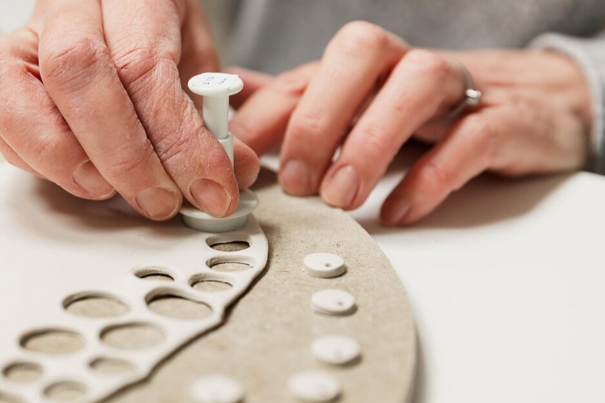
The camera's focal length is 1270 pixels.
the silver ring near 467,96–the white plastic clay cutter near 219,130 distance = 14.0 cm.
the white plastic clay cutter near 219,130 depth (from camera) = 50.3 cm.
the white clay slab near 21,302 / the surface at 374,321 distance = 12.7 cm.
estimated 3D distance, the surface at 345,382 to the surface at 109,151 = 13.2 cm.
